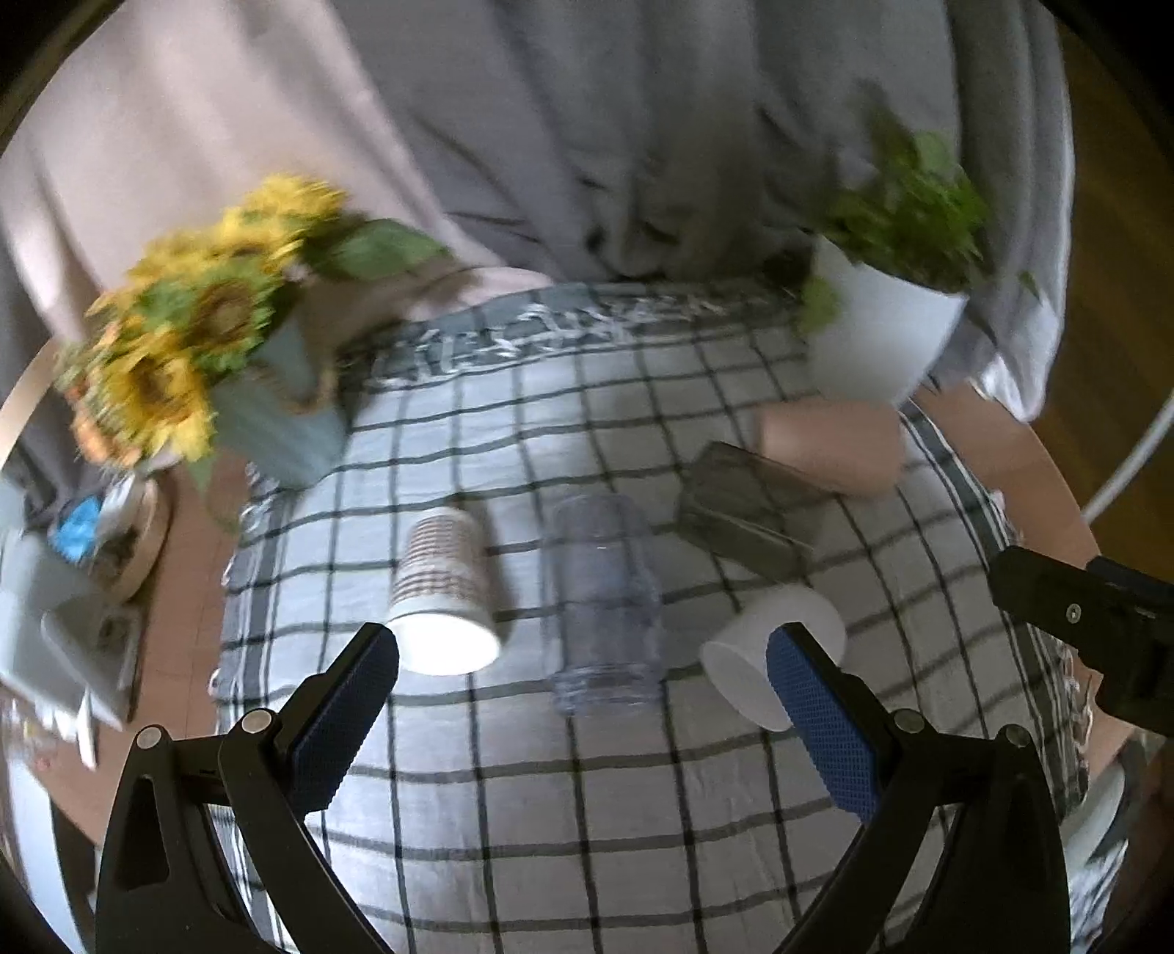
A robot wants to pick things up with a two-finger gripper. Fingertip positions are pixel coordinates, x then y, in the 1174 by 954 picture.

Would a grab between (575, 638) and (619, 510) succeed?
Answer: No

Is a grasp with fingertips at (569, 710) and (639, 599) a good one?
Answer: No

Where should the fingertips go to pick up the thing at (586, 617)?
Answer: [[531, 605], [672, 592]]

